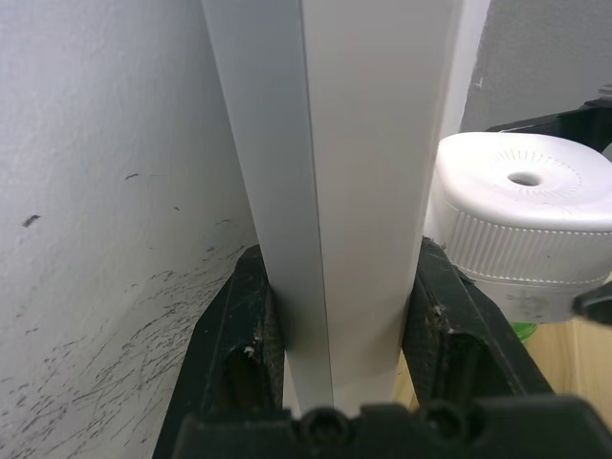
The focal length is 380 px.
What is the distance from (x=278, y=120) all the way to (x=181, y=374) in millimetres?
43

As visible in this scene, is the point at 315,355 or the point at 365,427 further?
the point at 315,355

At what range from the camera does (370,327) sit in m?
0.076

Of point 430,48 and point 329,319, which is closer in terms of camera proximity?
point 430,48

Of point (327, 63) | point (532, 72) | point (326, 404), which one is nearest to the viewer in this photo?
point (327, 63)

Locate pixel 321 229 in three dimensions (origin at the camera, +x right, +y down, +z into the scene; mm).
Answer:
(3, 0, 61)

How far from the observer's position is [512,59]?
1.828 feet

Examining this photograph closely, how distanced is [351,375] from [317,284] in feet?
0.105

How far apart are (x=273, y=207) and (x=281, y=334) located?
3.2 cm

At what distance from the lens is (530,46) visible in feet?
1.766

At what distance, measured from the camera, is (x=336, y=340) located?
0.078m

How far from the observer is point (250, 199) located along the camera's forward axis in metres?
0.064

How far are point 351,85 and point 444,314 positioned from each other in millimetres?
40

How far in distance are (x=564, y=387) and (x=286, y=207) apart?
1.505 ft

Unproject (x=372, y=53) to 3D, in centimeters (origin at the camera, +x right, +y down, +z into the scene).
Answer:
(0.9, -2.4, 5.0)

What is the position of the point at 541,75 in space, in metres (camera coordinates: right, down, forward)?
(0.356, -0.233, 0.559)

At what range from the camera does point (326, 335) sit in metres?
0.077

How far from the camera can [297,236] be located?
6.3 cm

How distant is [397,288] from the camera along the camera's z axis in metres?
0.070

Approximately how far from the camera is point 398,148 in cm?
5.6

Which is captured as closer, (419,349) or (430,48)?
(430,48)

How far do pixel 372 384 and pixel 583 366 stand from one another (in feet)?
1.450

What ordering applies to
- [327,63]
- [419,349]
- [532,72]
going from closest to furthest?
[327,63]
[419,349]
[532,72]
